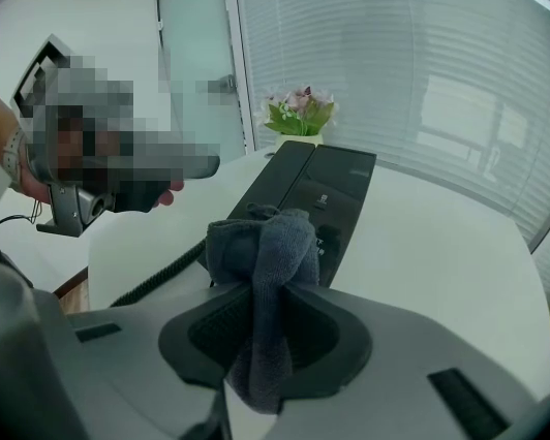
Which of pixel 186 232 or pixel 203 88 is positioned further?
pixel 203 88

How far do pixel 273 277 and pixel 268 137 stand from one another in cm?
59.9

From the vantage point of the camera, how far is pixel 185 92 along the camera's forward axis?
67.7cm

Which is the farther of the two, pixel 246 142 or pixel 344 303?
pixel 246 142

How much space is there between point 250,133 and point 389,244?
2.045ft

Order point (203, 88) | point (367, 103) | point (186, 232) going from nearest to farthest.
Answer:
1. point (186, 232)
2. point (367, 103)
3. point (203, 88)

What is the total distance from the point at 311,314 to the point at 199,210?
272mm

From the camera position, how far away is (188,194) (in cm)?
33.1

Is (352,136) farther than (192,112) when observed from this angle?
No

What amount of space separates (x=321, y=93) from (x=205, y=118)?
0.759 meters

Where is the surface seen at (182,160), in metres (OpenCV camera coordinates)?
(-0.069, -0.043, 0.099)

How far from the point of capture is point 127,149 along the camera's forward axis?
2.94 inches

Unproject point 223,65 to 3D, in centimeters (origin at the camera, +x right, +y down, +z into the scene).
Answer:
(-21.0, -64.2, 44.9)

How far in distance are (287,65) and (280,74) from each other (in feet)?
0.133

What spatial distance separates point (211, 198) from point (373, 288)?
12.38 inches

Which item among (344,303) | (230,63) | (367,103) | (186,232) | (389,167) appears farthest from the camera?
(230,63)

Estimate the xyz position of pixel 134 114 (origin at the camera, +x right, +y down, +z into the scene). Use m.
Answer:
(-0.983, -0.719, 0.703)

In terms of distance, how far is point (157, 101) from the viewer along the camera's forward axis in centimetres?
72.6

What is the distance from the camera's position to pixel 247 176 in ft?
1.234

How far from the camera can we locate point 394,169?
35.0cm

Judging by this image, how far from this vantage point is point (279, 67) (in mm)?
366

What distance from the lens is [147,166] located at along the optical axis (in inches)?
3.47

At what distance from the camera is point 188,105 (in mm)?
739
